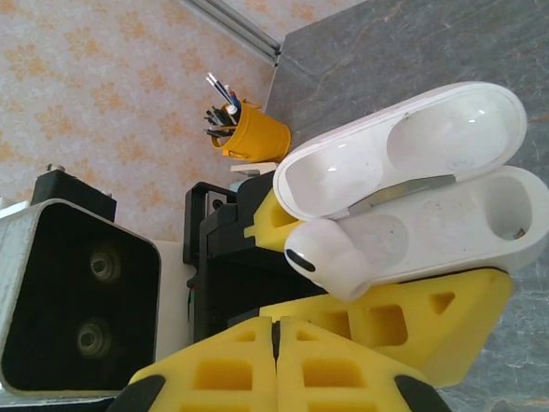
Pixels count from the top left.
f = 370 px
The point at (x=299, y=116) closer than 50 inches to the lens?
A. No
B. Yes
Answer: B
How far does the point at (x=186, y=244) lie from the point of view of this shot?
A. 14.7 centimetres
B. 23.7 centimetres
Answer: A
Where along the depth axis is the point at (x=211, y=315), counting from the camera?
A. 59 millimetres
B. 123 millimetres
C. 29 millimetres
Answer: B
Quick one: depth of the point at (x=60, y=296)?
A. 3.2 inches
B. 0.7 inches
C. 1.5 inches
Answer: A
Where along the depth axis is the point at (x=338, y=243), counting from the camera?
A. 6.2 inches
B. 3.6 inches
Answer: B
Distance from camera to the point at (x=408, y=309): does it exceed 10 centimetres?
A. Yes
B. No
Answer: B
